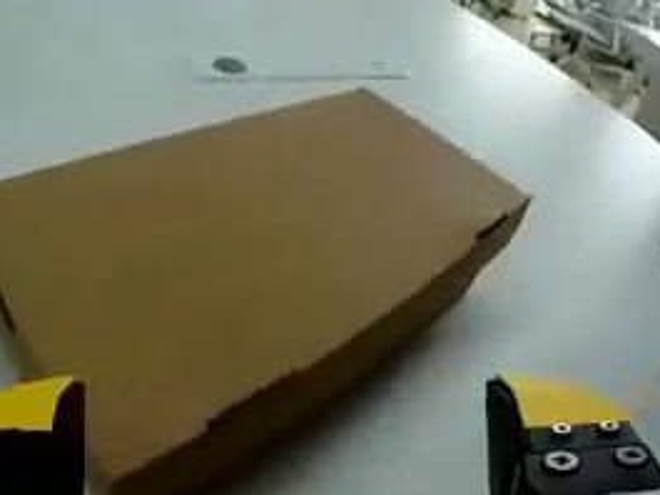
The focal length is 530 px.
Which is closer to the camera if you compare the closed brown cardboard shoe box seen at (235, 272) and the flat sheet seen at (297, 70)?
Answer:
the closed brown cardboard shoe box
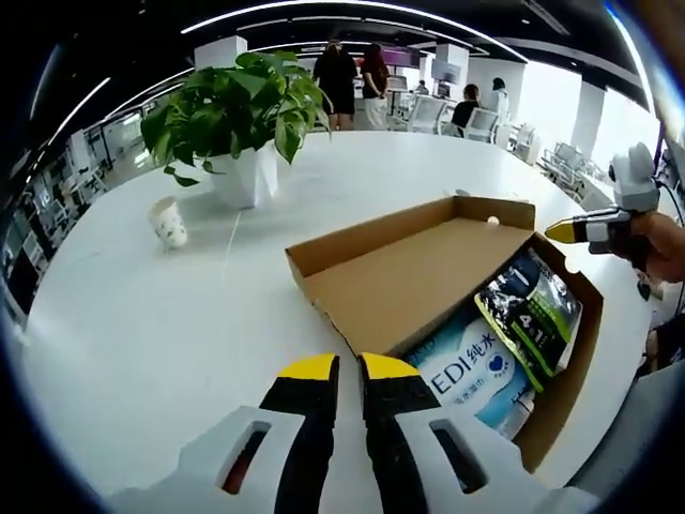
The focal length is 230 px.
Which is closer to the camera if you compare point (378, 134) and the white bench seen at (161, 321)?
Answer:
the white bench seen at (161, 321)
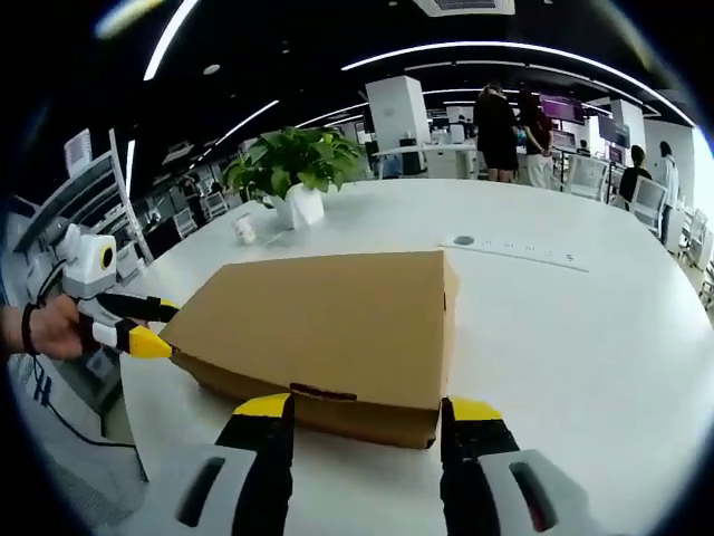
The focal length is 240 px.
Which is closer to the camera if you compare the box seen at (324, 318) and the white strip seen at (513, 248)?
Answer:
the box
